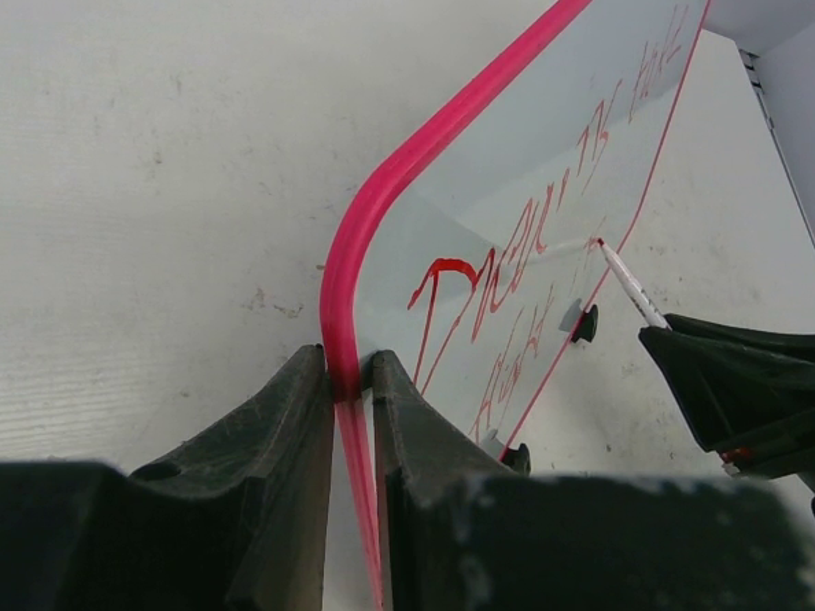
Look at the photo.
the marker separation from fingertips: 302 mm
